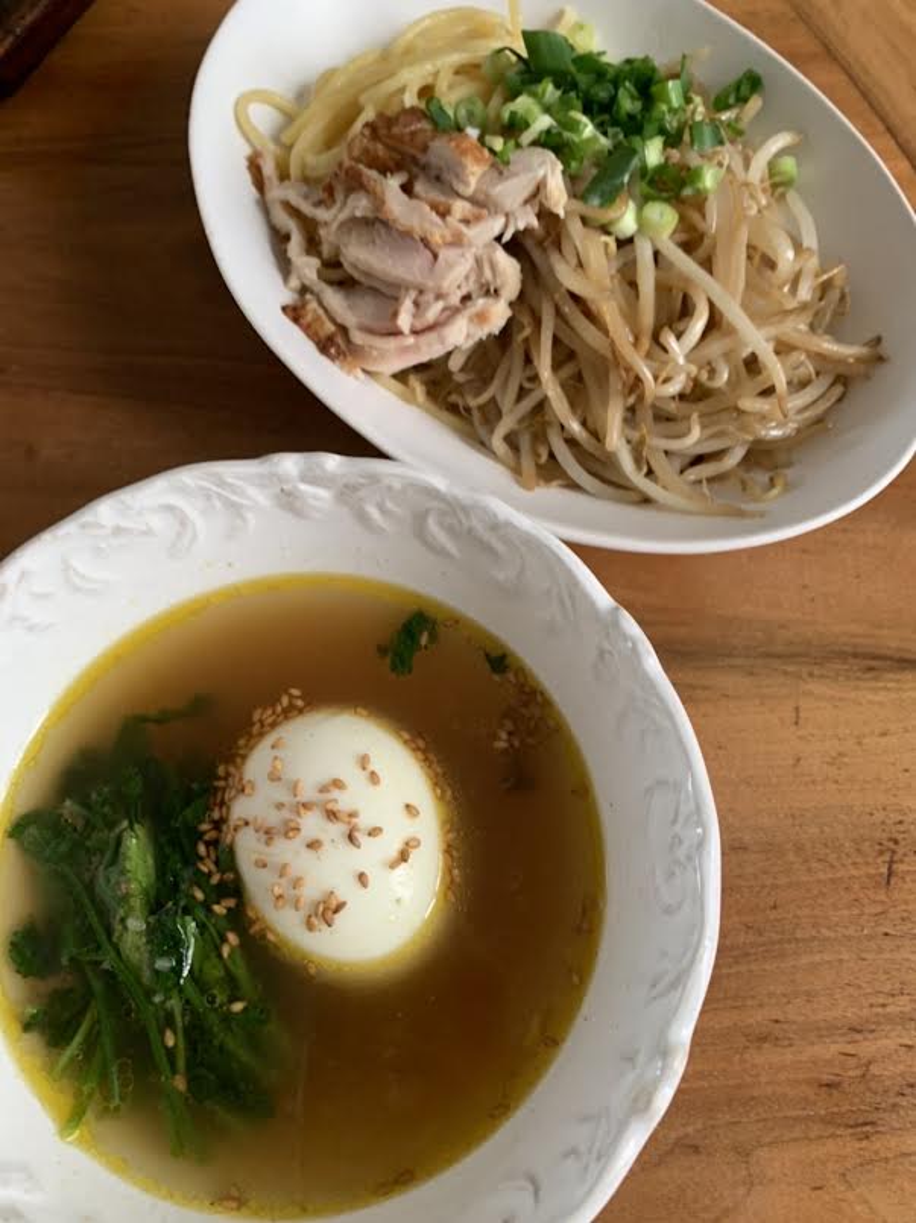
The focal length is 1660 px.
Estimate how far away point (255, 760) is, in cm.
38.5
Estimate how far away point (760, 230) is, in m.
0.45
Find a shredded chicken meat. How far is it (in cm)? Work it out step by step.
Pixel: (406, 242)
Endpoints: (284, 309), (561, 169)
Size in the image = √((561 - 284)² + (309 - 169)²) = 310 px
Physical size ≈ 8.0 cm
Depth = focal length × physical size / size in the image = 1660 × 8.0 / 310 = 42.8 cm
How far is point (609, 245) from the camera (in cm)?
43.8
